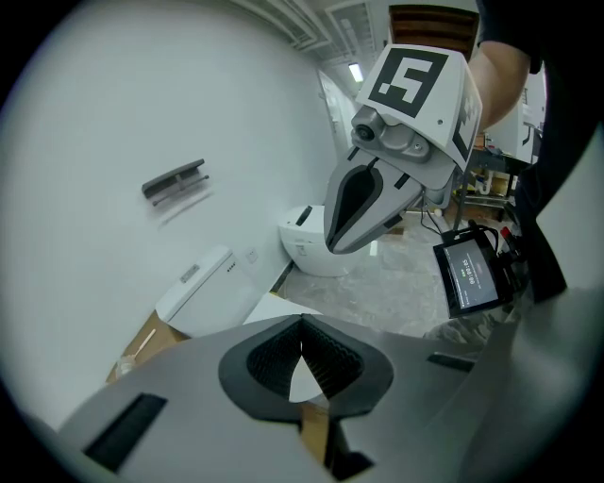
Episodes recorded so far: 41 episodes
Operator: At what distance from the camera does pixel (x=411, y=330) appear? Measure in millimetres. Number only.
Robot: 666
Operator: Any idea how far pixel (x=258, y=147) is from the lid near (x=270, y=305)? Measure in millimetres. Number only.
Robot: 1026
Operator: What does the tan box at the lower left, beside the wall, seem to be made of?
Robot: It seems to be made of cardboard.
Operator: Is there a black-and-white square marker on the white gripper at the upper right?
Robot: Yes, there is a black-and-white square marker on it.
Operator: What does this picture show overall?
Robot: A fisheye view past a gripper's jaws shows a white-walled room with white toilet-like fixtures, a second gripper with a black-and-white marker held at a person's arm, and a small lit screen.
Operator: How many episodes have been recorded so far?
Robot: 41 episodes
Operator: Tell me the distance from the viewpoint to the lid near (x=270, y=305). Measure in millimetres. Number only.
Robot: 627
